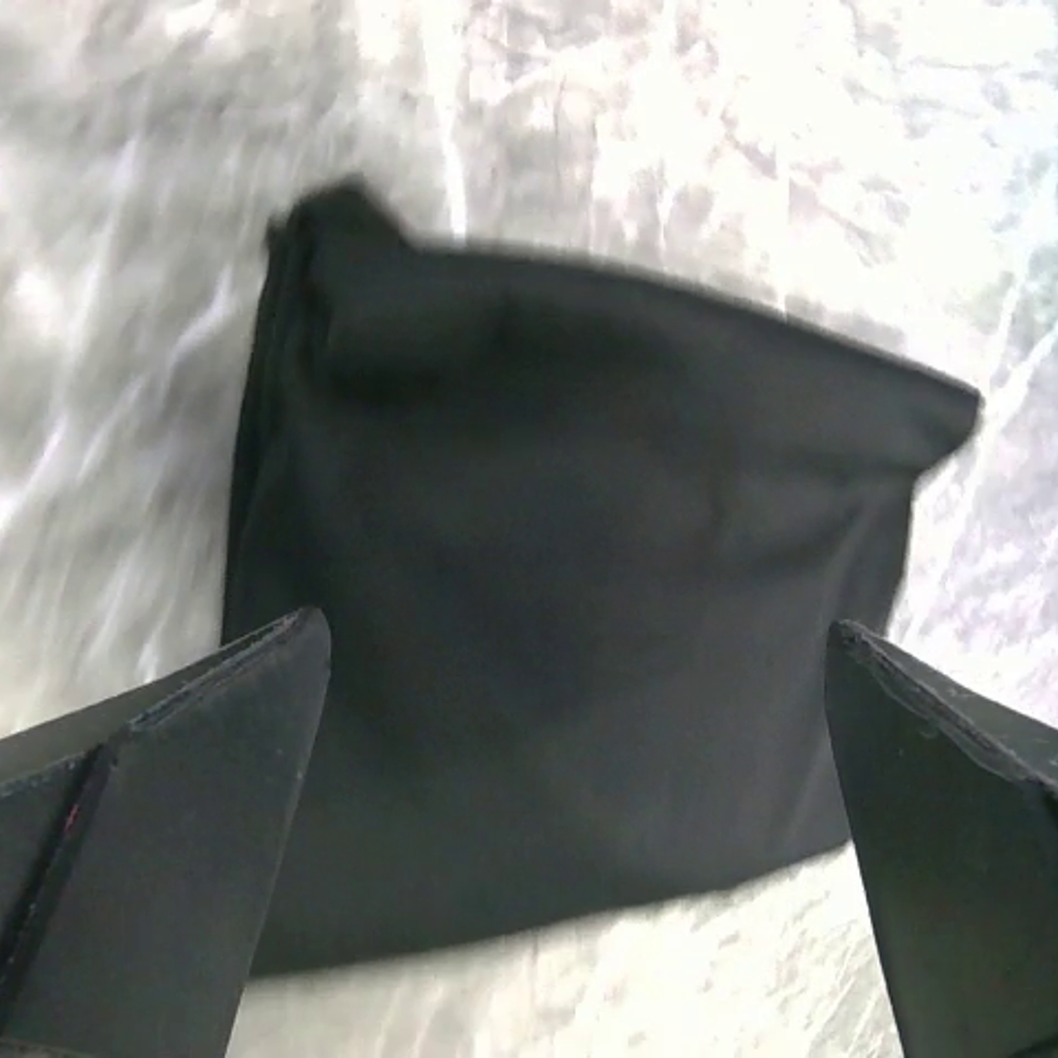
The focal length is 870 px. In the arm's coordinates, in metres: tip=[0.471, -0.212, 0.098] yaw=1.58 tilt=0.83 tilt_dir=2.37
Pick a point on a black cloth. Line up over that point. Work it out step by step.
Black cloth: pixel (578, 505)
Spot straight below the gripper: (397, 528)
Gap right in the picture ~ 0.049 m
Gap up in the picture ~ -0.002 m
Picture right, in the arm's axes = (cos(yaw), sin(yaw)) = (cos(1.58), sin(1.58)) = (-0.009, 1.000)
Picture up, in the arm's axes = (-sin(yaw), cos(yaw)) = (-1.000, -0.009)
Move = gap right * picture right + gap up * picture up = 0.049 * (-0.009, 1.000) + (-0.002) * (-1.000, -0.009) = (0.002, 0.049) m
Goal = tip + move = (0.471, -0.212) + (0.002, 0.049) = (0.473, -0.163) m
Distance to move = sqrt(0.002**2 + 0.049**2) = 0.049 m
Lined up before the move (within 0.02 m)? 0.049 >= 0.02, so no
